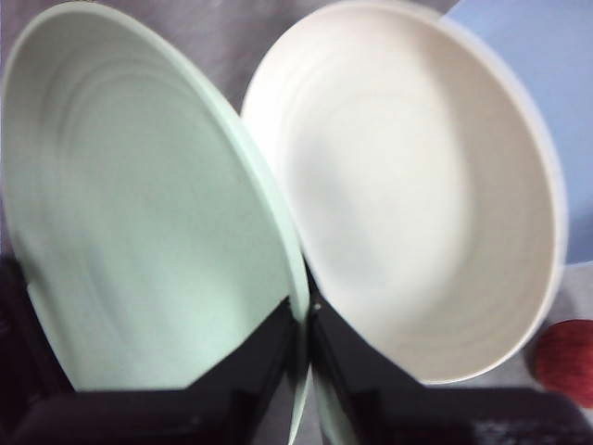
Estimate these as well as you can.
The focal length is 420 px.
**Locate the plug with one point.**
no plug in this image

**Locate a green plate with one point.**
[140, 214]

